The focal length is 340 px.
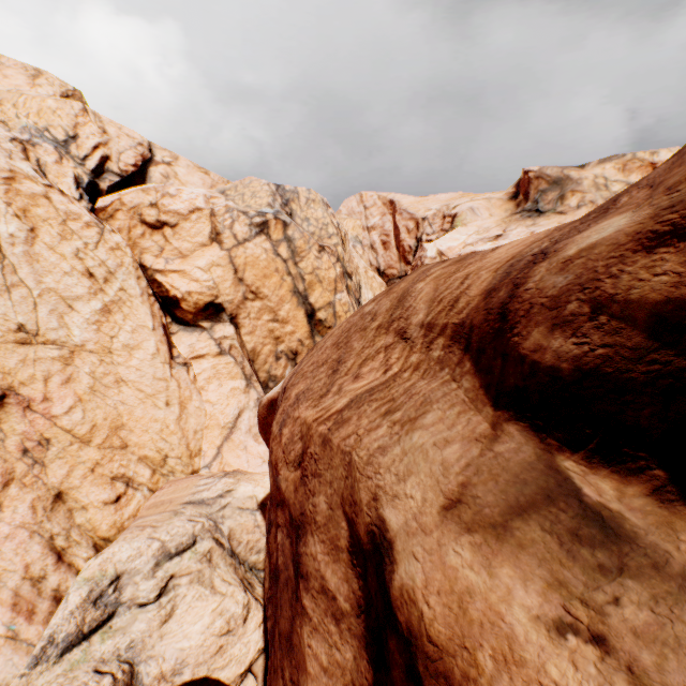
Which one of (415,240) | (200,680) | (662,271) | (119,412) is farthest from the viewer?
(415,240)

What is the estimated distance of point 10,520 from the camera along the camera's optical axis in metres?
11.8

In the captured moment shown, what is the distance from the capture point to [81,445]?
14664mm

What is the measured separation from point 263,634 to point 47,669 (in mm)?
6251

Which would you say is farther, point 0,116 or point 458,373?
point 0,116

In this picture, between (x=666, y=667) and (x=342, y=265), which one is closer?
(x=666, y=667)

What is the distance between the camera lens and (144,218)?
22.4m

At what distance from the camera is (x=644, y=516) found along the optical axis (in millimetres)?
2070

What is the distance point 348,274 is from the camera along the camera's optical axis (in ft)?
108

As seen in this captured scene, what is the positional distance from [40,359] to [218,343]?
9.30m

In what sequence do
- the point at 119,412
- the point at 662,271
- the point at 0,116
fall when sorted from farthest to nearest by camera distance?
the point at 0,116 > the point at 119,412 > the point at 662,271

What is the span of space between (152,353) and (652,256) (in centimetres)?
2125

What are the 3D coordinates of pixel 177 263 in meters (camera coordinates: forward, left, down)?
(22.84, 11.03, -5.32)

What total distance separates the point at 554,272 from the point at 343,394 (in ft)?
9.12

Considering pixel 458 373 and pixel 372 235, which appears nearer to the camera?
pixel 458 373

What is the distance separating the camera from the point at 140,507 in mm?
15383

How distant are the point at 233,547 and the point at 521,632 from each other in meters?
14.7

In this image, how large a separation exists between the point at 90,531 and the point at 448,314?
16.8 metres

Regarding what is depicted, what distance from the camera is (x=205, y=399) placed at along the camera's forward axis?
821 inches

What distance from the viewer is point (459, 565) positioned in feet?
7.39

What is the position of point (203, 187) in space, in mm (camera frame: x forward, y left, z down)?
(29281, 11941, -13314)

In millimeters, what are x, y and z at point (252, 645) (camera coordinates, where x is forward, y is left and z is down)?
(12094, 3194, 10677)

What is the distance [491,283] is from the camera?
12.6ft
